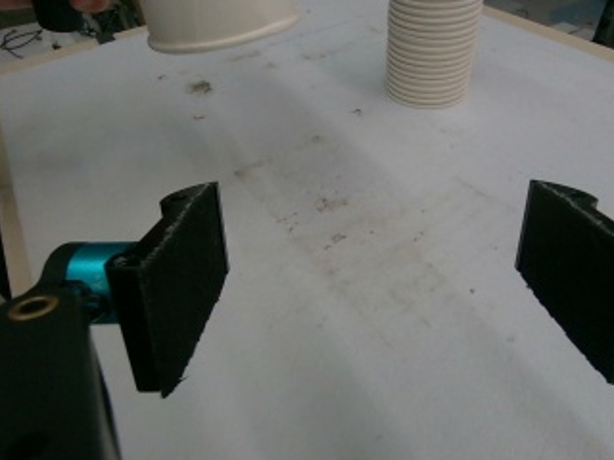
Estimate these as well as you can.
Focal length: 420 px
distance camera to the mat at [355, 230]	25.5 centimeters
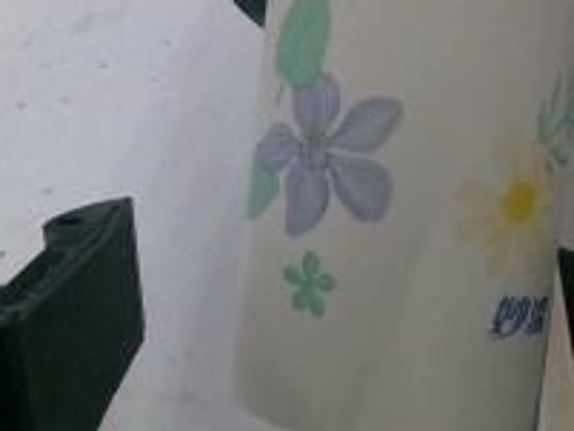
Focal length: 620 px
distance camera to the surface at [144, 221]	24.3 centimeters
